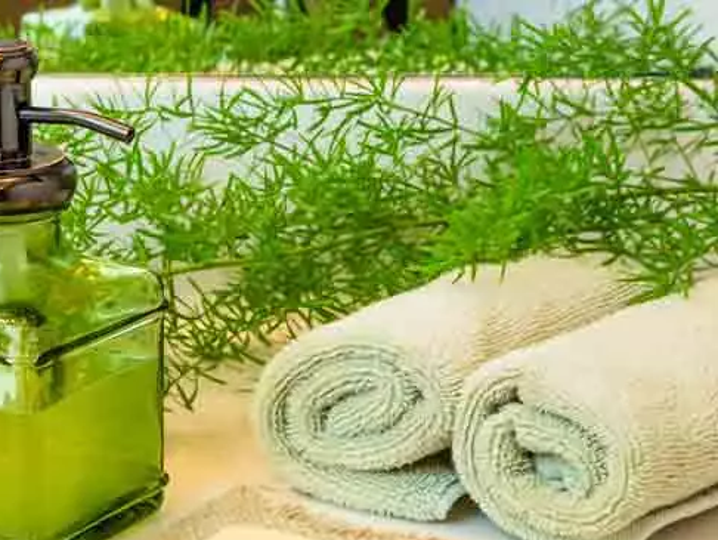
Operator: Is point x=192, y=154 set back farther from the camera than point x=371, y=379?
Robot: yes
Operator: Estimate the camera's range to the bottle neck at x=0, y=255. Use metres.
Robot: approx. 0.900 metres
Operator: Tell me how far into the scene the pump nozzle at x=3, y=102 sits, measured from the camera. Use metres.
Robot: approx. 0.870 metres
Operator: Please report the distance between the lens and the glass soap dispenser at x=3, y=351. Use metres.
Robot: approx. 0.878 metres
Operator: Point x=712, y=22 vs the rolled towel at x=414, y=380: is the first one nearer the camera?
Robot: no
